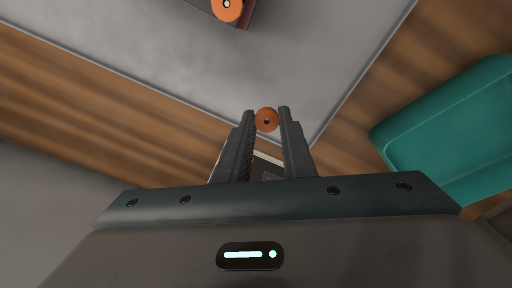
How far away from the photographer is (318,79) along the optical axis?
280 mm

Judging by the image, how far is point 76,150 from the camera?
1.244 ft

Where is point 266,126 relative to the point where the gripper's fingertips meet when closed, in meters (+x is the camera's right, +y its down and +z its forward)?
(-0.001, 0.010, -0.009)

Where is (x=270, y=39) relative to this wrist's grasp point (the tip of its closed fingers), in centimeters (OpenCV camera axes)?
(0.8, -11.5, 5.2)

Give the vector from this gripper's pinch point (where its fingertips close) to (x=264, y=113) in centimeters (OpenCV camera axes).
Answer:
(-0.4, -0.3, -1.5)

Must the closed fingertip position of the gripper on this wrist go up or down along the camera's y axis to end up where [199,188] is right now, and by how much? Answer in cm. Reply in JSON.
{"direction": "down", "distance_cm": 4.8}

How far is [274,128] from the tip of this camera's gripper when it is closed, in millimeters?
16

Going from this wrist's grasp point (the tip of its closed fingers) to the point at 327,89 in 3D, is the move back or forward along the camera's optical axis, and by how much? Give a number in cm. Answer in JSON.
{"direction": "forward", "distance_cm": 8.1}

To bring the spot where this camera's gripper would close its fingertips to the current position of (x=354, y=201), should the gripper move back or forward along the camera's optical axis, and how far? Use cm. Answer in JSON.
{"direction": "back", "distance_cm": 14.2}

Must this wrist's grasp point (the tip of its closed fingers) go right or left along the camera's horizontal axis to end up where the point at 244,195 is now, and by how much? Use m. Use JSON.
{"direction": "left", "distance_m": 0.017}

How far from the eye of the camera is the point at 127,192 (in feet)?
0.285

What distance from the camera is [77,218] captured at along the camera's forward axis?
331 millimetres

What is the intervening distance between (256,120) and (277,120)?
0.022 metres

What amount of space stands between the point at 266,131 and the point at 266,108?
2.4 centimetres

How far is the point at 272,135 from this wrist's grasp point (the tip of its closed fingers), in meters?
0.127

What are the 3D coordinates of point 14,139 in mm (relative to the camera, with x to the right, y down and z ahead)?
(-481, -9, 375)

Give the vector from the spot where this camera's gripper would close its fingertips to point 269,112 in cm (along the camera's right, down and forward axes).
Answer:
(0.1, -0.3, -1.6)

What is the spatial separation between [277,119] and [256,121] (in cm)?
2.2

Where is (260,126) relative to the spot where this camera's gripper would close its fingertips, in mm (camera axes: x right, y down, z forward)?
(-7, 10, -8)

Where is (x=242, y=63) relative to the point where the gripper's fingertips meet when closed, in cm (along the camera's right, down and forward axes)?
(-3.2, -8.9, 7.0)
